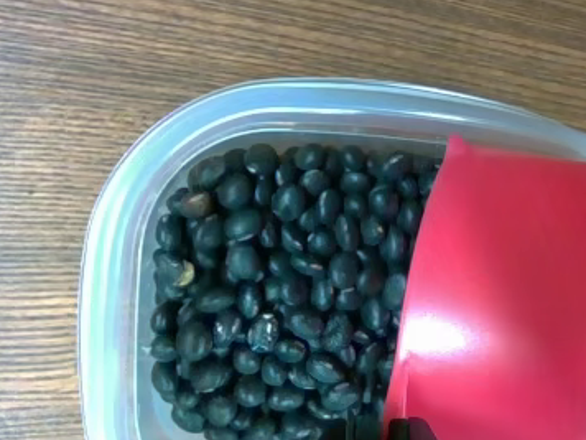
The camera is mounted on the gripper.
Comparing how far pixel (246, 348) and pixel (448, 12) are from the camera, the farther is pixel (448, 12).
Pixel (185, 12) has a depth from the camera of 190mm.
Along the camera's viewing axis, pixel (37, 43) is 184mm out.
